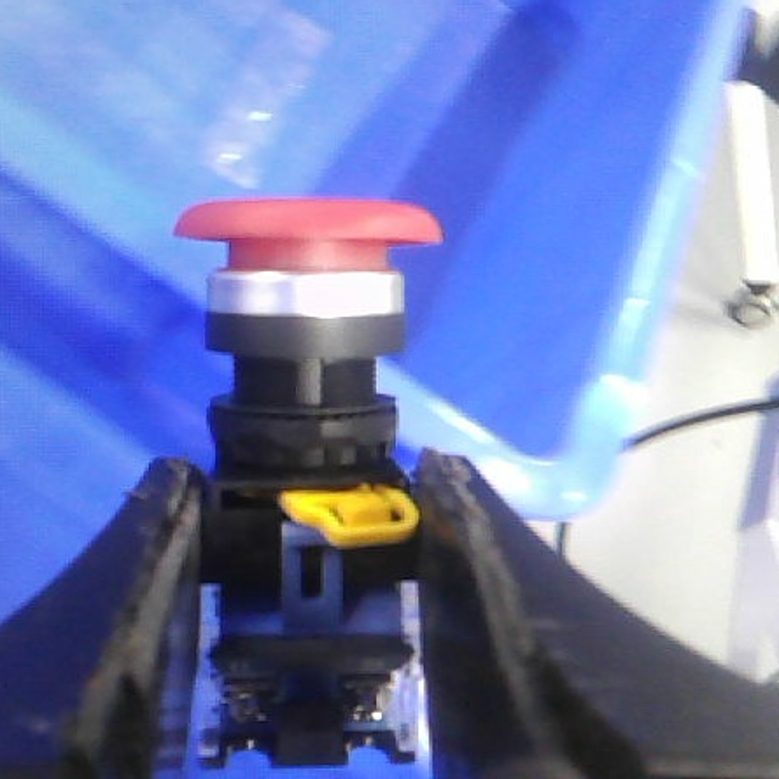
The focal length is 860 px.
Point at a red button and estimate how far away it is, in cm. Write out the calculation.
Pixel: (284, 235)
Edges: (177, 234), (440, 234)
Size in pixels = 440 - 177 = 263 px
Real size ≈ 3.6 cm
Distance from the camera = focal length * real size / size in pixels = 860 * 3.6 / 263 = 11.8 cm
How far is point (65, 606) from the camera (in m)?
0.081
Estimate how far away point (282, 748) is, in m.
0.113
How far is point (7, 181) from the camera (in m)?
0.189
